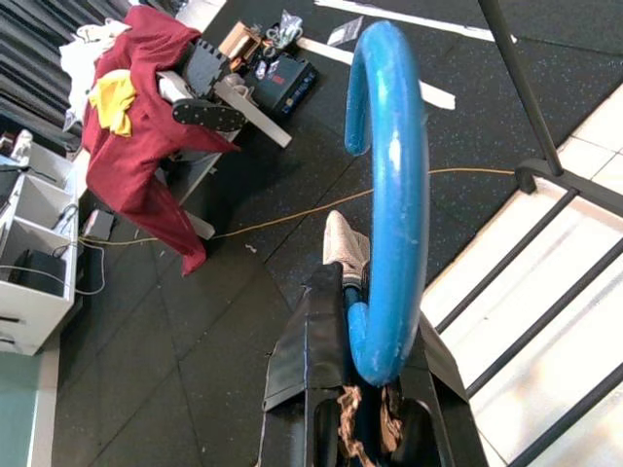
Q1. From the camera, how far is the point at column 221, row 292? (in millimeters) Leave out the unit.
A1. 1253

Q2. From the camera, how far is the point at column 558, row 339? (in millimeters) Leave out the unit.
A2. 659

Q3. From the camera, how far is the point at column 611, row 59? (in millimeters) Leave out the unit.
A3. 775

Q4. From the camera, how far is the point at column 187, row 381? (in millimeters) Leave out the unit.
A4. 1170

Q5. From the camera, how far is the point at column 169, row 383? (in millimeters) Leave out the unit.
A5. 1215

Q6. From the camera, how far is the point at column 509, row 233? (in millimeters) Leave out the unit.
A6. 772

